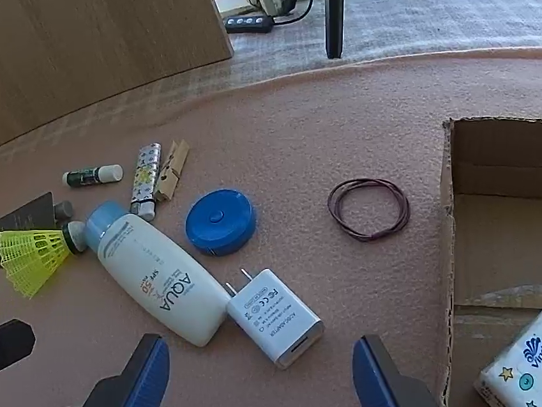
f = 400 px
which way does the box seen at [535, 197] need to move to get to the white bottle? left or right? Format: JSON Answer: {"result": "left"}
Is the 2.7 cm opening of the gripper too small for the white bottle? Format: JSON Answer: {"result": true}
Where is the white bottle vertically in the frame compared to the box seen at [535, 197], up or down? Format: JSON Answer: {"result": "down"}
